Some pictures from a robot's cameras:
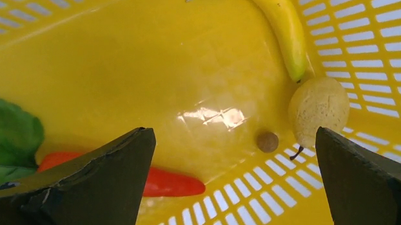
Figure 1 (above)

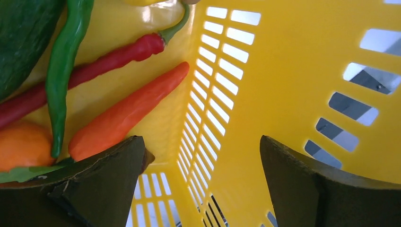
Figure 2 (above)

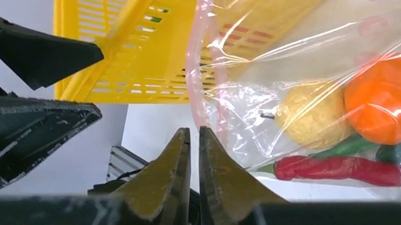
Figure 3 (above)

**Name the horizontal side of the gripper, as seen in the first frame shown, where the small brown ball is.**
Right.

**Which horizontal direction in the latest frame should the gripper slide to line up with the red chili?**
Right.

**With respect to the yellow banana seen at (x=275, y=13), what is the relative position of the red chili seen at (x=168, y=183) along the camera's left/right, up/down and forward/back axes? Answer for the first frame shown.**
12.2 centimetres left, 19.5 centimetres down, 0.7 centimetres back.

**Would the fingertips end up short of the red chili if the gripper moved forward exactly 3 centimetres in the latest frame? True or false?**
True.

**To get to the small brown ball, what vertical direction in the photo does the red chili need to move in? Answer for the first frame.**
Up.

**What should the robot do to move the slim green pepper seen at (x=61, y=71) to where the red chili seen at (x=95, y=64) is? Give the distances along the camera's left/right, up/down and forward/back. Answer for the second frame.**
0.9 centimetres right, 1.3 centimetres up, 3.2 centimetres forward.

